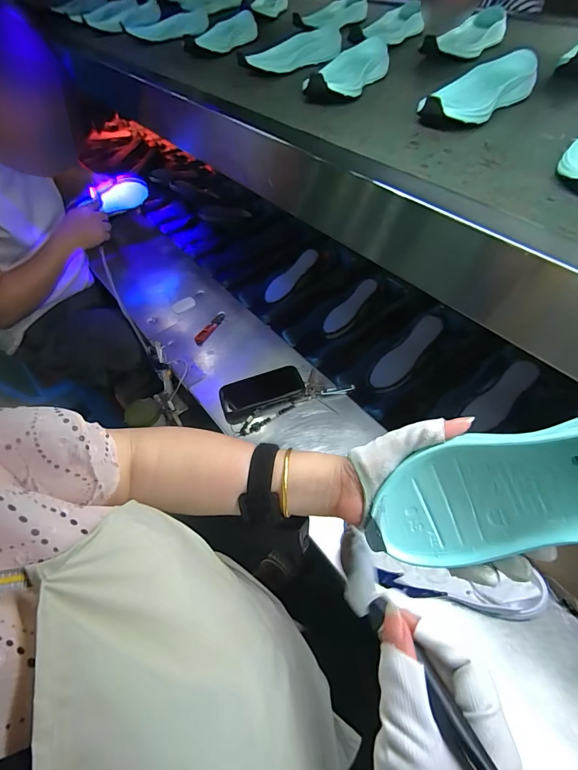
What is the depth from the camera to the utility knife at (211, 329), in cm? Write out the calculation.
Opposite edges: (225, 314), (195, 343)
Physical span across the view ≈ 10.0 cm
Span in pixels = √((225 − 195)² + (343 − 314)²) = 42 px
Focal length ≈ 370 px
Depth = focal length × physical span ÷ span in pixels = 370 × 10.0 ÷ 42 = 88.1 cm
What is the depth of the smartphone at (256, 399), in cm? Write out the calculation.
Opposite edges: (222, 408), (299, 373)
Physical span across the view ≈ 17.1 cm
Span in pixels = √((299 − 222)² + (408 − 373)²) = 85 px
Depth = focal length × physical span ÷ span in pixels = 370 × 17.1 ÷ 85 = 74.4 cm
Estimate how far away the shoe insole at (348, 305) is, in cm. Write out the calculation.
Opposite edges: (376, 280), (324, 332)
Physical span across the view ≈ 18.1 cm
Span in pixels = √((376 − 324)² + (332 − 280)²) = 74 px
Depth = focal length × physical span ÷ span in pixels = 370 × 18.1 ÷ 74 = 90.5 cm
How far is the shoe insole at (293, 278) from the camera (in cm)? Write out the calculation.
Opposite edges: (265, 300), (318, 253)
Physical span across the view ≈ 18.9 cm
Span in pixels = √((318 − 265)² + (300 − 253)²) = 71 px
Depth = focal length × physical span ÷ span in pixels = 370 × 18.9 ÷ 71 = 98.5 cm
